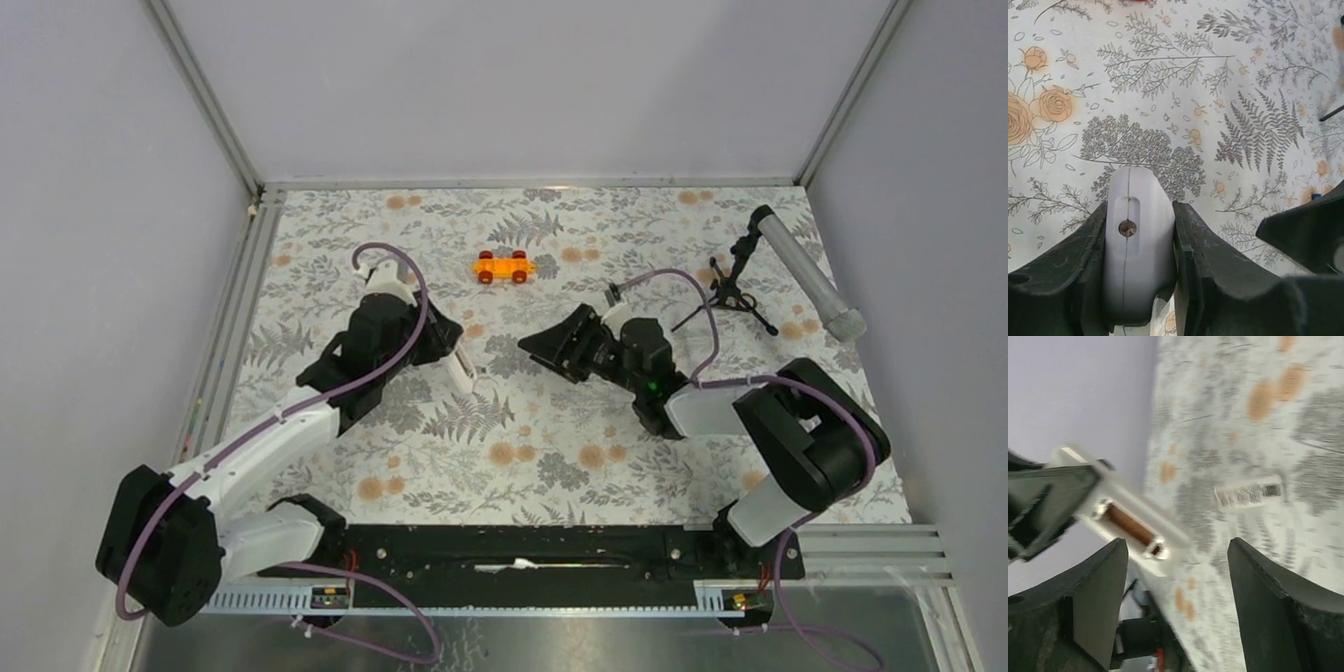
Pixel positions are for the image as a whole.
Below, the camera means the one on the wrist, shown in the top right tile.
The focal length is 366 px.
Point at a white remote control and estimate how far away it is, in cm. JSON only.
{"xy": [1136, 256], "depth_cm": 10.1}
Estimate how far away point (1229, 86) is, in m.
0.40
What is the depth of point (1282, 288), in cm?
3.8
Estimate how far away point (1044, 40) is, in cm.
29.2
